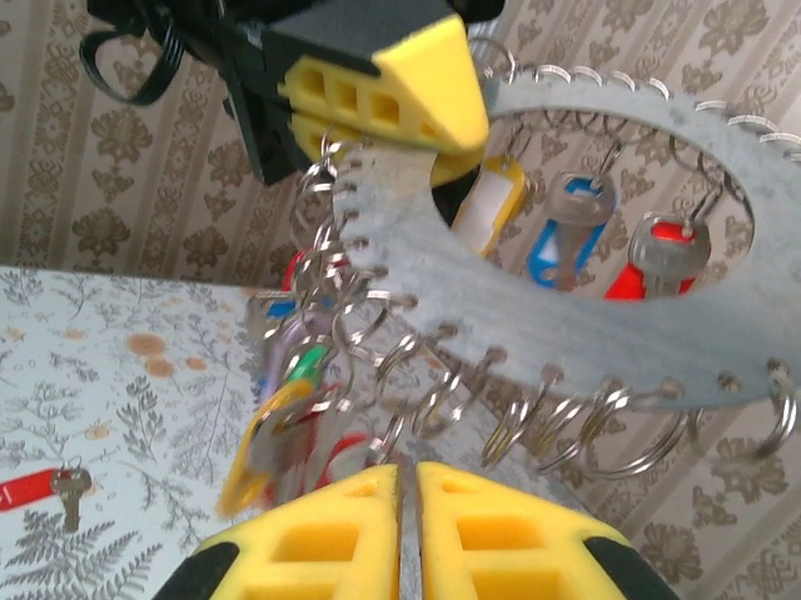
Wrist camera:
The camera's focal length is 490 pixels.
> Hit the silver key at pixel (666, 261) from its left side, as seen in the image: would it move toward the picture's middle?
No.
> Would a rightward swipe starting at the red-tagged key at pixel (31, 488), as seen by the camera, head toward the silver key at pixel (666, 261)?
Yes.
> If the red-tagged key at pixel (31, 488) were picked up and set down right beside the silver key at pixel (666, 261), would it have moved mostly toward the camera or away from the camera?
Toward the camera.
